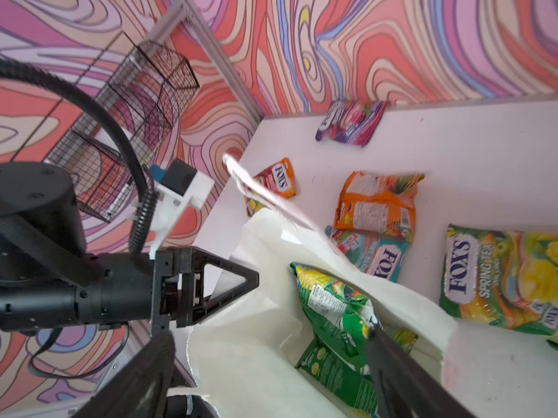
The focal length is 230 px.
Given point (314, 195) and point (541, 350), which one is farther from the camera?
point (314, 195)

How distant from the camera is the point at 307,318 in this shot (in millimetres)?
359

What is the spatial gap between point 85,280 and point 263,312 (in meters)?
0.19

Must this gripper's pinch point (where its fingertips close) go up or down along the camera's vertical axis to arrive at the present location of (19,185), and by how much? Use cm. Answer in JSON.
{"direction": "up", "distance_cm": 6.4}

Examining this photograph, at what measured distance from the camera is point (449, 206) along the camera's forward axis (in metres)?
0.42

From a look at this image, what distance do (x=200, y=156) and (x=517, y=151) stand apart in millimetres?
737

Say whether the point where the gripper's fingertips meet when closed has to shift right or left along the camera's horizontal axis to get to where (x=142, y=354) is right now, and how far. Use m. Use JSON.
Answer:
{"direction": "left", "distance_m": 0.039}

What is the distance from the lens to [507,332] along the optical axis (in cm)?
32.2

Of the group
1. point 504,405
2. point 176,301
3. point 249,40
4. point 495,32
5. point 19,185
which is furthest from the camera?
point 249,40

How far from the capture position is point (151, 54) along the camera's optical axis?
0.57m

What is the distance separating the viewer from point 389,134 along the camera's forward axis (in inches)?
21.81

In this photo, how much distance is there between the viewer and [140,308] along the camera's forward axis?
193mm

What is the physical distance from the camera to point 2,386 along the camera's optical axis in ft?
1.56

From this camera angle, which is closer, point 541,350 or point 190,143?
point 541,350

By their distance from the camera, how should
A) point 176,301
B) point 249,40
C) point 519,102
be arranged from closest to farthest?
point 176,301 → point 519,102 → point 249,40

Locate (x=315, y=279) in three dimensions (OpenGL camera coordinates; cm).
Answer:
(4.4, -8.2, -29.5)

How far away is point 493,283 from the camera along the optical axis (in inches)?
12.87

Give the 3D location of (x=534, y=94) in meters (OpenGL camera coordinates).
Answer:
(0.470, 0.198, -0.462)

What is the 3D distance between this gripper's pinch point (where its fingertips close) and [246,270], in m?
0.16

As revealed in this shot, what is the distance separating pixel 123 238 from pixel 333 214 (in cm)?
55.2

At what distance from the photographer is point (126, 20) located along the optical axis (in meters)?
0.54

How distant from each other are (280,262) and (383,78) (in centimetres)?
51.2

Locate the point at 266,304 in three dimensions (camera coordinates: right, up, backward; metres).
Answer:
(-0.017, -0.110, -0.287)

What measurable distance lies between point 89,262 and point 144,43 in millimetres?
585

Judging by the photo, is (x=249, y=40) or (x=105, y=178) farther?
(x=249, y=40)

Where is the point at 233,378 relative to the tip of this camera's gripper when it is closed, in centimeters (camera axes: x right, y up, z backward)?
(-3.8, -10.6, -13.3)

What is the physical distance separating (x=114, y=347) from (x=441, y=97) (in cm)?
103.7
